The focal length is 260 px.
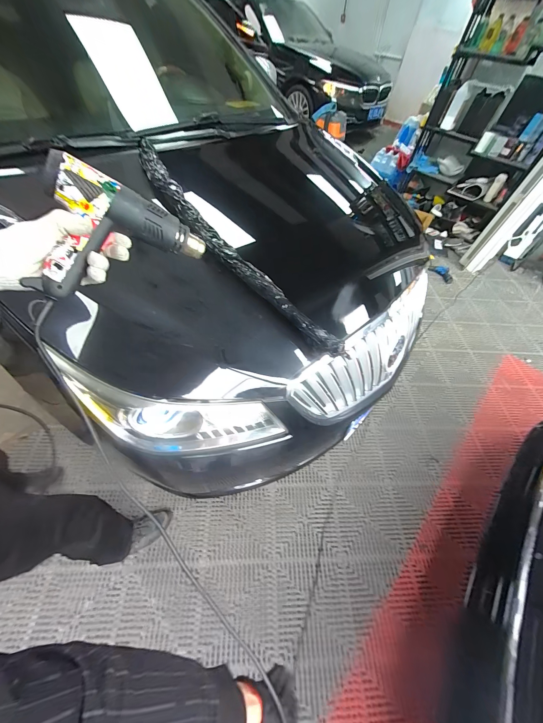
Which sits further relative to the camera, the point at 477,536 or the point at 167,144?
the point at 477,536

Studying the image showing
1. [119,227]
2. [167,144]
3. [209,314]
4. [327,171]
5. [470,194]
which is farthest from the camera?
[470,194]

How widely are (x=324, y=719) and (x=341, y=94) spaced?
325.4cm

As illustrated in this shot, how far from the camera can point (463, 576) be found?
101.2 centimetres

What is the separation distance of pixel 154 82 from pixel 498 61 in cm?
186.0

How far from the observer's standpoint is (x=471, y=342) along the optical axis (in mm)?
1661

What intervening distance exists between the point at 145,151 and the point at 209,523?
1.312m

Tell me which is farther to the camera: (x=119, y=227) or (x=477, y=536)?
(x=477, y=536)

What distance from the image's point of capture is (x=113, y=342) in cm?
56.3

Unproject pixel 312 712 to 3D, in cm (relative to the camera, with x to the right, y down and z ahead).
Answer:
(12.8, 110.5, 81.3)

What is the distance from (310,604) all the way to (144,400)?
1009mm

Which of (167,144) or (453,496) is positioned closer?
(167,144)

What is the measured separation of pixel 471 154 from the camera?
1645mm

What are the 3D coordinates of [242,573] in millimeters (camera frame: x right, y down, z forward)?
(-115, 826, 1005)

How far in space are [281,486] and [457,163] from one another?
2.340 metres

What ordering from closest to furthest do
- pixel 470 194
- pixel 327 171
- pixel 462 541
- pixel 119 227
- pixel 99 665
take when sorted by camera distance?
pixel 99 665, pixel 119 227, pixel 462 541, pixel 327 171, pixel 470 194

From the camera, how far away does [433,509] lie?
115.9 centimetres

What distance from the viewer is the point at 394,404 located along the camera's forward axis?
4.753ft

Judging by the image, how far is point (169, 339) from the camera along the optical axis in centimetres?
59.5

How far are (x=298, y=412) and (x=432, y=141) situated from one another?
2.126 meters

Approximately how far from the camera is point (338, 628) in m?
0.936

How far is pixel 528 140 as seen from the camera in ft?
4.800

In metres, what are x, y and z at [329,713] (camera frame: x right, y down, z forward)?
(0.183, 1.117, 0.817)
